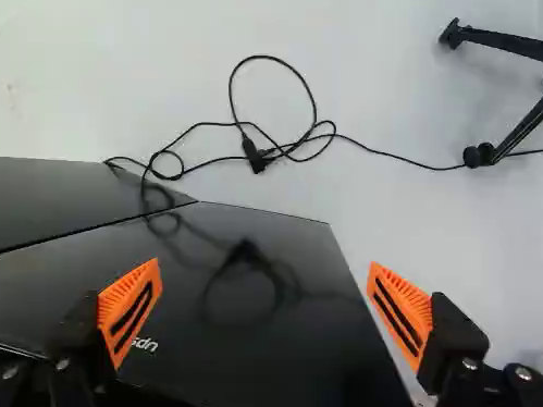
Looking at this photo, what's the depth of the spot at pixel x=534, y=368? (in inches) Depth: 33.1 inches.
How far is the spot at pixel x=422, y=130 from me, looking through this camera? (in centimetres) It's about 86.1 centimetres away.
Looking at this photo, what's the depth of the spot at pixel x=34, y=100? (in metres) Around 1.010 metres.
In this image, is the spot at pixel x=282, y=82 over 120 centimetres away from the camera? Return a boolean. False
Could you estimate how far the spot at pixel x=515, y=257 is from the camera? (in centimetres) It's 86.4 centimetres away.
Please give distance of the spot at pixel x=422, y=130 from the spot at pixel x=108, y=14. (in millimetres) 1184 millimetres or so.
